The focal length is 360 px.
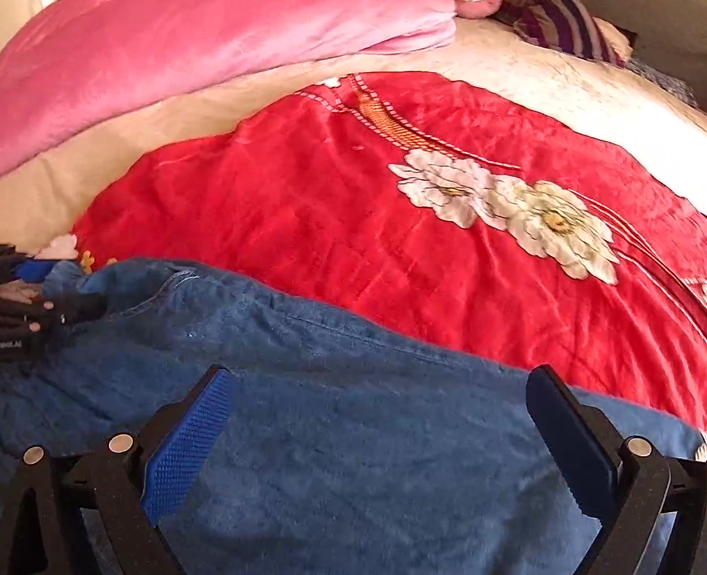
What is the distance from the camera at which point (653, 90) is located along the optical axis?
0.772 m

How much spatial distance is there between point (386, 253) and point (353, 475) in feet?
0.436

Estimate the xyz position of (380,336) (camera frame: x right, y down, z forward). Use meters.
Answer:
(0.013, 0.024, 0.177)

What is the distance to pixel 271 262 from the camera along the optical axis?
0.704ft

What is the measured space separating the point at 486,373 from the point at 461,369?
0.045 feet

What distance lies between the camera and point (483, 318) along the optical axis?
200mm

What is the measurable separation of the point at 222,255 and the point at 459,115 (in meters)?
0.309

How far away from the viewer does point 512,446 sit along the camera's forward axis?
0.487ft

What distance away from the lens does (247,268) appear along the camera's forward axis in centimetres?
21.3

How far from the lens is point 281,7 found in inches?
17.00

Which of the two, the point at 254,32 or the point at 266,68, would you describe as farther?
the point at 266,68

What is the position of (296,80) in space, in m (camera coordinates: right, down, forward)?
(-0.089, -0.308, 0.468)

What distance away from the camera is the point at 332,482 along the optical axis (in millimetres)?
141

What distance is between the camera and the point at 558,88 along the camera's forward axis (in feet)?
1.810

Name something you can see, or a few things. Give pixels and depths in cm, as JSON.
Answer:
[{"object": "pants", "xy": [348, 482], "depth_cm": 14.2}]

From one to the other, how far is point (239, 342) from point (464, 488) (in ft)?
0.414

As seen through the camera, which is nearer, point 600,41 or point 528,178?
point 528,178

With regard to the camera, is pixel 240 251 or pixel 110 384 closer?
pixel 110 384
